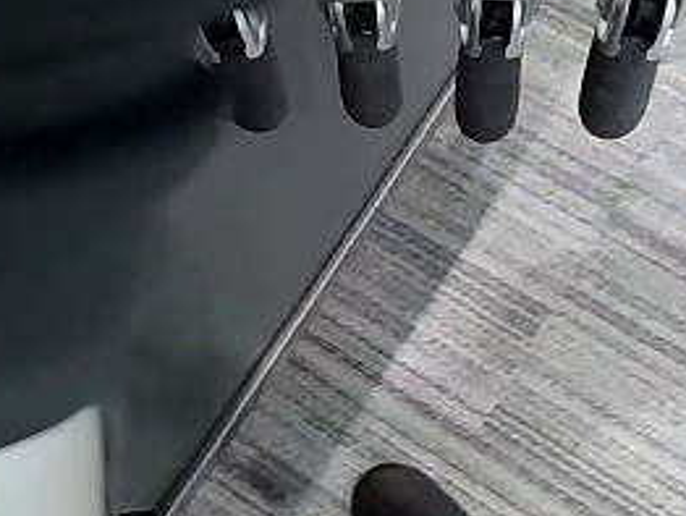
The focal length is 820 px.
1. Report the point-to-point distance between the surface at (181, 153) and the surface at (613, 103). (Unit: centimetres)
Around 12.6 cm
2. Distance of the surface at (56, 22) from the lens? (Unit: centimetres)
Around 5.5 cm
3. For my depth test, please say which of the surface at (627, 37) and the surface at (412, 491) is the farther object.
The surface at (412, 491)
4. Which one is more in the foreground, the surface at (624, 404) or the surface at (181, 153)?
The surface at (181, 153)
5. Judging from the image, how far is the surface at (485, 286) from the surface at (627, 37)? (Unit: centimetres)
Around 50.1 cm
6. what is distance of the surface at (613, 103) to the camera
(Unit: centimetres)
Around 17.0 cm
7. Give me the range from the camera to the surface at (485, 286). (Unit: centimetres)
Around 64.2 cm
